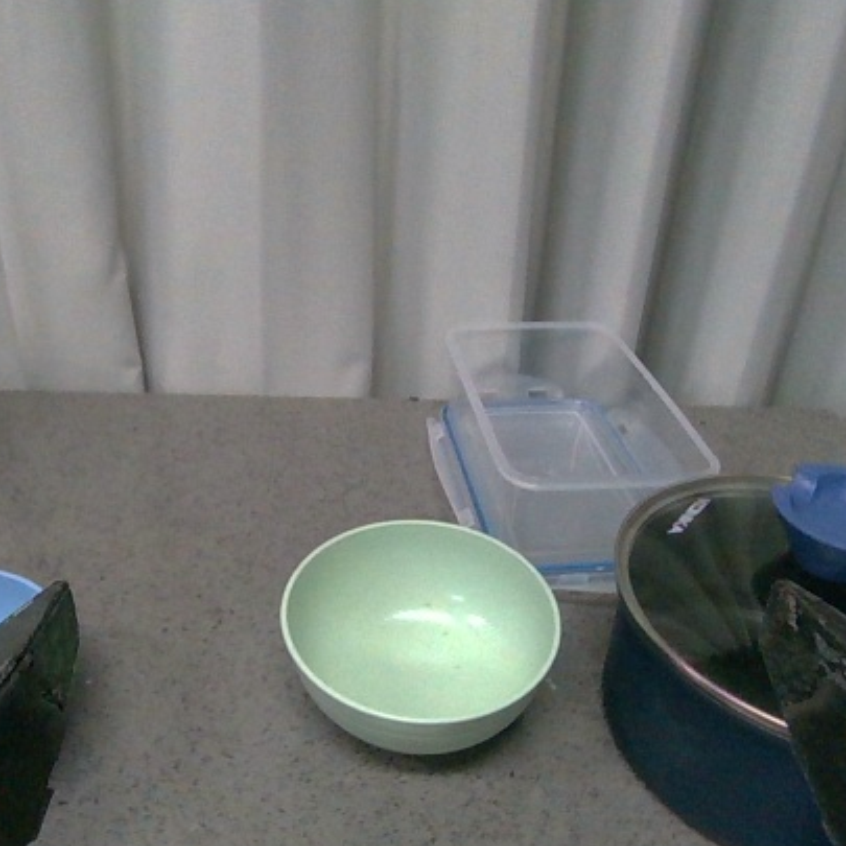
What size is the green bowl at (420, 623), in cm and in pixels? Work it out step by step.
Actual size ≈ 13.0 cm
Edge pixels: (285, 637), (558, 637)
Size in pixels = 558 - 285 = 273 px
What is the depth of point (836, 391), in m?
0.707
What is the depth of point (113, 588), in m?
0.502
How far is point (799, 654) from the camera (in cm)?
9.3
